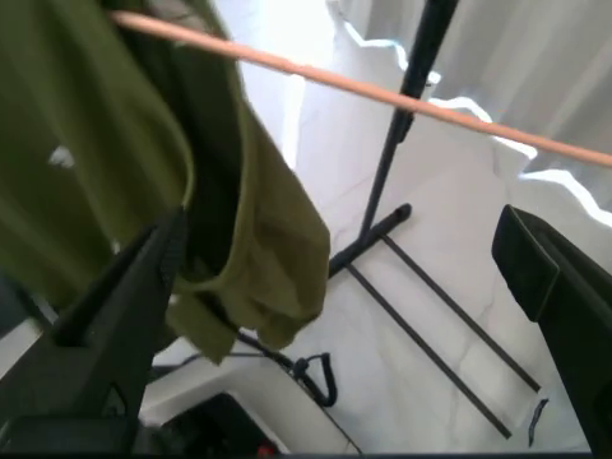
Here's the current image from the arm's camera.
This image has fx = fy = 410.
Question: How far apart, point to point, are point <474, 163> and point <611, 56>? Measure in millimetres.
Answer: About 455 millimetres

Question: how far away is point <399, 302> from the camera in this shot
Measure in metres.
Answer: About 1.124 metres

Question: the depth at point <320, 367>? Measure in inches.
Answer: About 39.9 inches

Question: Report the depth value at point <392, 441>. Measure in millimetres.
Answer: About 962 millimetres

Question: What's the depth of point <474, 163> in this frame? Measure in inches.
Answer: About 53.1 inches

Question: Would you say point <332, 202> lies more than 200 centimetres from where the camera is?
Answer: No

